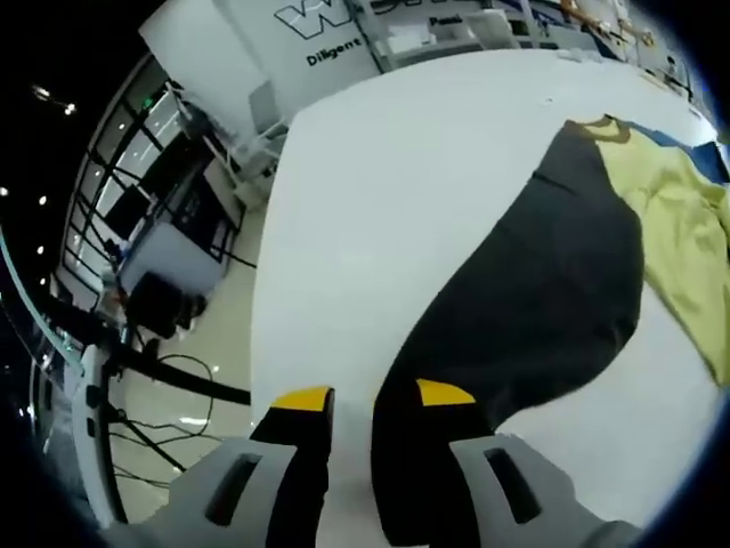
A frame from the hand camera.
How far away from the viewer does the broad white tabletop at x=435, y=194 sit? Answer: ~8.3 inches
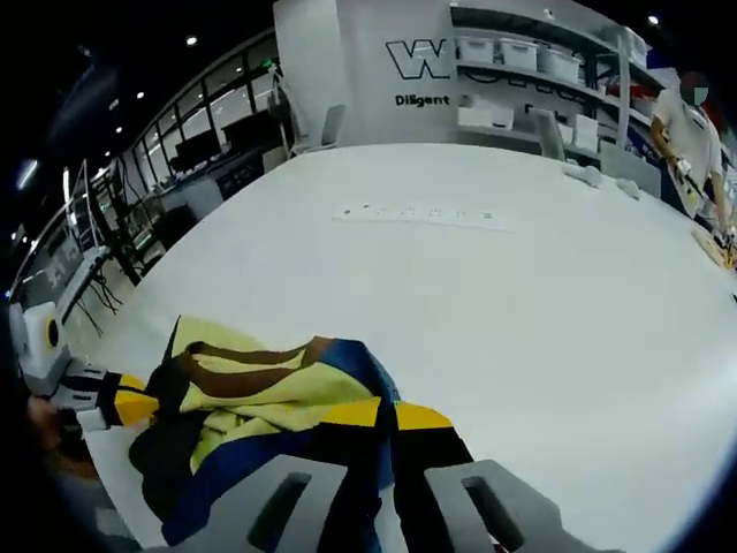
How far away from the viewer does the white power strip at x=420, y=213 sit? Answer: ~14.2 inches
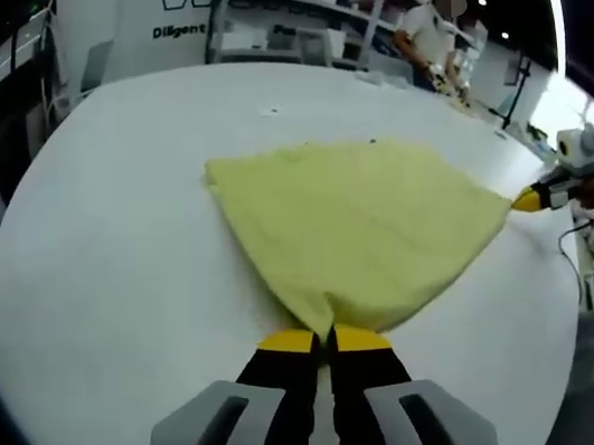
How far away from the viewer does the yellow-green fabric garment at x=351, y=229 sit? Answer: ~7.0 inches
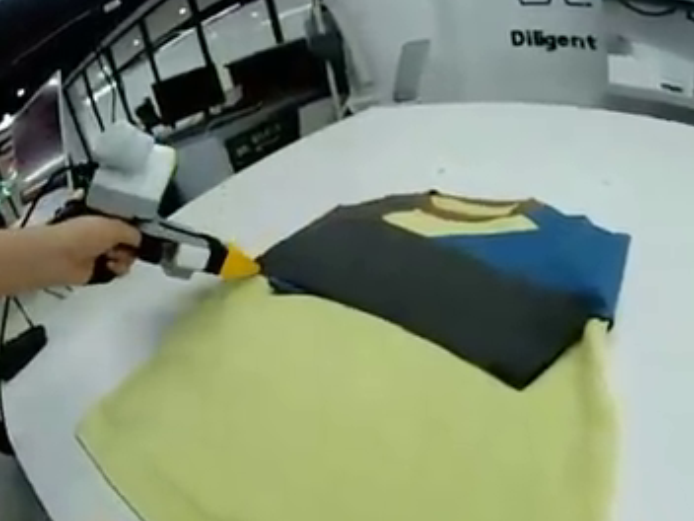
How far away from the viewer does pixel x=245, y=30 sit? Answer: ~142.7 inches
